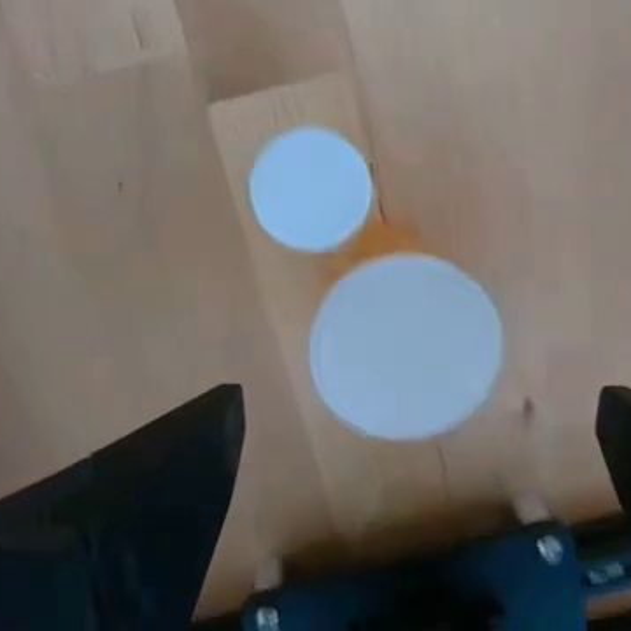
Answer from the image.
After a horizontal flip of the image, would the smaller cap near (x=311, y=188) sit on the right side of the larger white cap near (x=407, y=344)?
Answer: Yes
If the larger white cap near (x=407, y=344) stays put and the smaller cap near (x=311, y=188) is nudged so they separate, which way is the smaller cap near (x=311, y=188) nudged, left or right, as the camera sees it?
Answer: Left
